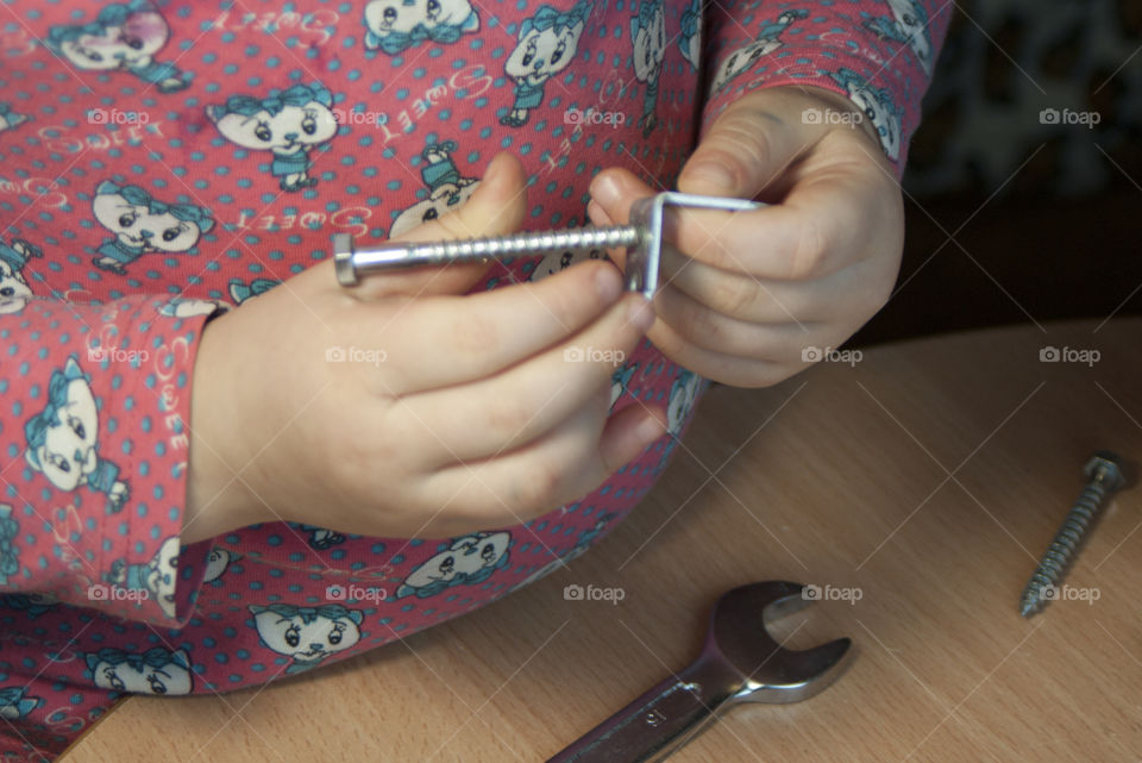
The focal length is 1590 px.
Distance of the threaded bolt at (1073, 530) relative to the spot at pixel (202, 399)? Answer in centimeters.
21.6 cm
The threaded bolt at (1073, 530) is how far from the camera? Answer in centimeters.
39.1 cm
Which is at less depth: the spot at pixel (816, 621) or the spot at pixel (202, 399)?
the spot at pixel (202, 399)
Estimate depth: the spot at pixel (45, 579). Answer in centimeters.
31.6 cm
What is the depth value of the spot at pixel (689, 508)? Answer in centimeters.
40.1 cm
How far is it from the spot at pixel (816, 621) over to the spot at pixel (45, 579)? Answer in centimeters.
17.4 cm
